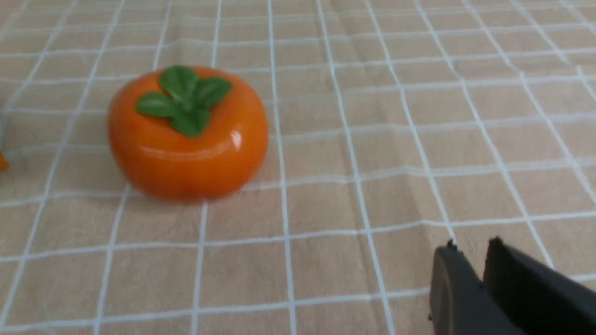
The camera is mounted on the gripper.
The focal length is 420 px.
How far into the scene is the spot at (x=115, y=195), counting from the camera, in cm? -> 25.0 cm
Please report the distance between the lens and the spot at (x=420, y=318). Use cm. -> 20.1 cm
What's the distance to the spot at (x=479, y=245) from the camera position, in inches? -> 9.0 in
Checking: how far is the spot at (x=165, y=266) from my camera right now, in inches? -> 8.6 in
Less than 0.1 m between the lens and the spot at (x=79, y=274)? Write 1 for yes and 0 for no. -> 0
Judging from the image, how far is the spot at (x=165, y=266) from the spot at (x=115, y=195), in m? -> 0.062 m
